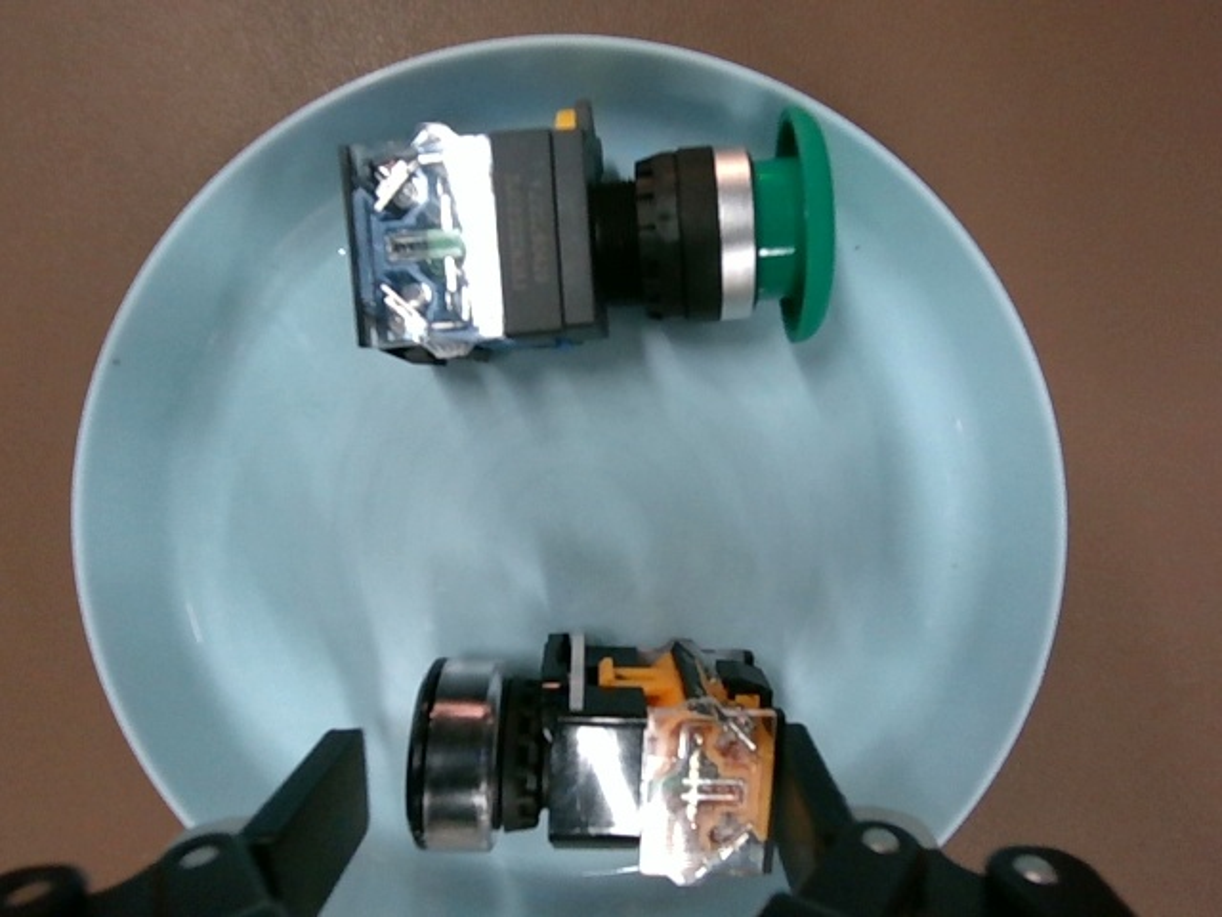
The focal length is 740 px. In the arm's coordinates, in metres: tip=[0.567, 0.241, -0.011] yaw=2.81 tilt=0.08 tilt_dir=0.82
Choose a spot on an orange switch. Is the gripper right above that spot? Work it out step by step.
Orange switch: at (594, 767)
Going straight down, the gripper lands at: (570, 746)
Error right in the picture ≈ 0.008 m
Error up in the picture ≈ 0.013 m, ignoring height (the point only appears below the landing spot because of the viewpoint)
Picture right, in the arm's axes = (cos(yaw), sin(yaw)) = (cos(2.81), sin(2.81)) = (-0.946, 0.326)
Picture up, in the arm's axes = (-sin(yaw), cos(yaw)) = (-0.326, -0.946)
Move = error right × picture right + error up × picture up = 0.008 × (-0.946, 0.326) + 0.013 × (-0.326, -0.946) = (-0.012, -0.010) m
New position = tip + move = (0.567, 0.241) + (-0.012, -0.010) = (0.555, 0.231) m
Distance to move = √((-0.012)² + (-0.010)²) = 0.016 m
Lined up (within 0.02 m)? 0.016 < 0.02, so yes
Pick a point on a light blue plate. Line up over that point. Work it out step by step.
Light blue plate: at (231, 518)
Going straight down, the gripper lands at: (570, 746)
Error right in the picture ≈ -0.068 m
Error up in the picture ≈ 0.054 m
Picture right, in the arm's axes = (cos(yaw), sin(yaw)) = (cos(2.81), sin(2.81)) = (-0.946, 0.326)
Picture up, in the arm's axes = (-sin(yaw), cos(yaw)) = (-0.326, -0.946)
Move = error right × picture right + error up × picture up = -0.068 × (-0.946, 0.326) + 0.054 × (-0.326, -0.946) = (0.047, -0.073) m
New position = tip + move = (0.567, 0.241) + (0.047, -0.073) = (0.614, 0.168) m
Distance to move = √(0.047² + (-0.073)²) = 0.087 m
Lined up already (within 0.02 m)? 0.087 ≥ 0.02, so no
